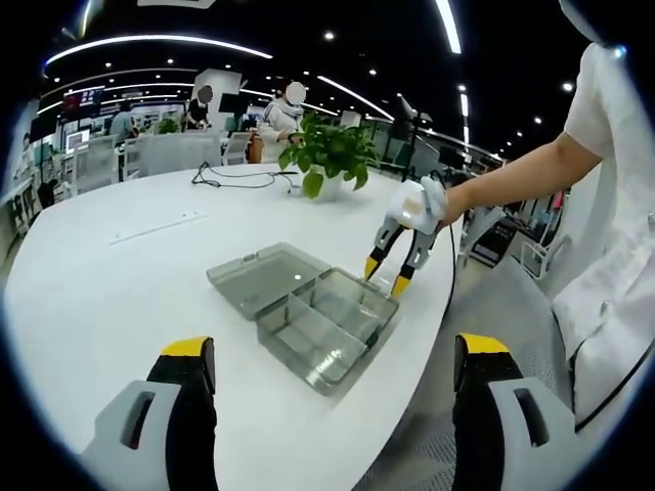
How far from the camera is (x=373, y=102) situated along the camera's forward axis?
171.82 inches

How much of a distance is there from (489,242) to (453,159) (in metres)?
2.70

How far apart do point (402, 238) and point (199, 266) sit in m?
0.54

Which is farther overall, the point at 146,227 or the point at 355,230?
the point at 355,230

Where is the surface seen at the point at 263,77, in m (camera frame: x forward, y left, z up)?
(4.056, 1.740, 4.251)

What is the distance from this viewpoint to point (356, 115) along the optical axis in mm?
4643

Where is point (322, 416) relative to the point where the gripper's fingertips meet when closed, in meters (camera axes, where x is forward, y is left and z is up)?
(0.051, 0.013, -0.116)

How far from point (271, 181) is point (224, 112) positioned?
3179 millimetres

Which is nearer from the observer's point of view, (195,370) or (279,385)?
(195,370)

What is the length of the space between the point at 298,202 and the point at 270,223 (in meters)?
0.21

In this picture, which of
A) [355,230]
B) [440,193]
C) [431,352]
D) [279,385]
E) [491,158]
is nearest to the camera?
[279,385]

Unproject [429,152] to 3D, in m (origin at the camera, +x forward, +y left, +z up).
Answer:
(4.411, -2.300, 2.167)

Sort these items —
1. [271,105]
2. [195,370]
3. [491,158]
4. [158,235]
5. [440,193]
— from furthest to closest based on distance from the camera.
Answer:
[491,158], [271,105], [158,235], [440,193], [195,370]

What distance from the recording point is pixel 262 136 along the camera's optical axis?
1.38 m

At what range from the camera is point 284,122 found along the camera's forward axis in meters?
1.34

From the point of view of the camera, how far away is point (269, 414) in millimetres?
156

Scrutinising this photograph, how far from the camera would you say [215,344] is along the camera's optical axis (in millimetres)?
210

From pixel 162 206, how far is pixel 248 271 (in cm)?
42.8

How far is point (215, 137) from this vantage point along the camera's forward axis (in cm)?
99.5

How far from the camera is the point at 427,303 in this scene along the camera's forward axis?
37.1cm

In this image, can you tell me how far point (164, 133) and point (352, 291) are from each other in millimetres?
3170

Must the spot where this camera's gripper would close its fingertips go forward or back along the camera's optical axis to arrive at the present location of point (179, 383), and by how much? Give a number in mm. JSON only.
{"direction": "back", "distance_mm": 64}

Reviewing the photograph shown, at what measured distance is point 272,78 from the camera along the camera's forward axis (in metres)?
4.09

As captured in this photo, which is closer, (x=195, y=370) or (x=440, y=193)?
(x=195, y=370)

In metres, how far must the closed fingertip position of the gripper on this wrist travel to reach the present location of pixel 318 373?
0.09

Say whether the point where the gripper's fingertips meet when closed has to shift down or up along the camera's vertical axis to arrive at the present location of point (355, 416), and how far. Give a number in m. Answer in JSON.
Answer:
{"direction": "down", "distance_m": 0.121}

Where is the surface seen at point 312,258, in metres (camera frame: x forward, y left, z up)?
(0.361, 0.033, -0.023)
